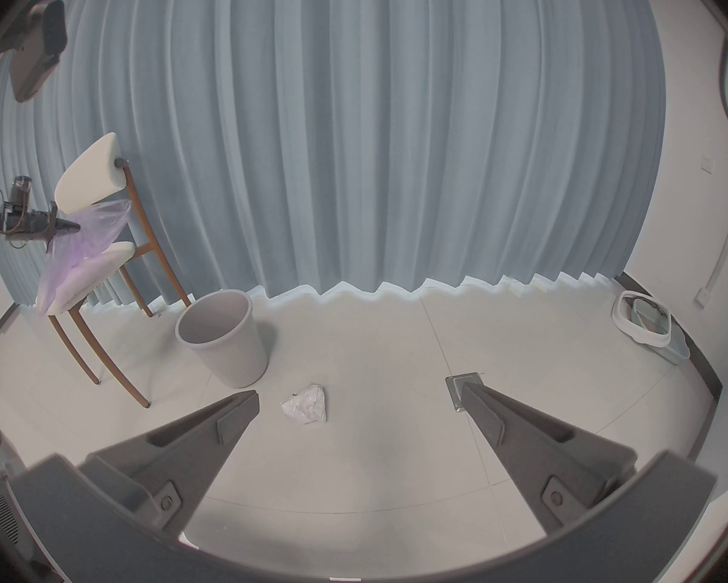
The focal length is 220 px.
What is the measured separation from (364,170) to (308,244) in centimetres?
33.4

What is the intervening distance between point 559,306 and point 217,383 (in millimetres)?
1446

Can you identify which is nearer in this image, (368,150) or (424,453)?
(424,453)

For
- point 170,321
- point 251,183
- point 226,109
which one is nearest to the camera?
point 226,109

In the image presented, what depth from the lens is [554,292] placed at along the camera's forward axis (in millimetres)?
915

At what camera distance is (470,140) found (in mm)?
597

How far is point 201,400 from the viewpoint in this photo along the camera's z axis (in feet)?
1.823

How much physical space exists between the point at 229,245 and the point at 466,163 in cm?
94.4

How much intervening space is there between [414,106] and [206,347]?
0.880 m

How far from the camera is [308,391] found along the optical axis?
0.545 m

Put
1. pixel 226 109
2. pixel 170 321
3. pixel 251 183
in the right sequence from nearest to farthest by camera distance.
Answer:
pixel 226 109 < pixel 251 183 < pixel 170 321

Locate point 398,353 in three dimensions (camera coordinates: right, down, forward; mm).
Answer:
(114, 205, 714)

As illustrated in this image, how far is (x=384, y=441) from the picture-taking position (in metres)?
0.491

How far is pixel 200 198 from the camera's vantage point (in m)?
0.630

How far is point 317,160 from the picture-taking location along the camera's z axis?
2.033 feet

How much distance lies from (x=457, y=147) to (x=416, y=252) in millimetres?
404

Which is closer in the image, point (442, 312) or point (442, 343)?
point (442, 343)

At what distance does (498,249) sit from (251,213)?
98.5 centimetres

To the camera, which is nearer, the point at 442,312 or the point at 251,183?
the point at 251,183

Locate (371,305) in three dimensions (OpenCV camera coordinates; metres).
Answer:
(0.031, 0.059, 0.907)

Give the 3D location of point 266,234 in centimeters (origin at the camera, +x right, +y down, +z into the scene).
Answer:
(-36.1, -21.1, 75.7)

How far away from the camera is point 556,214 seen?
70.8cm

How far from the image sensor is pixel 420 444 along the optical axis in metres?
0.480
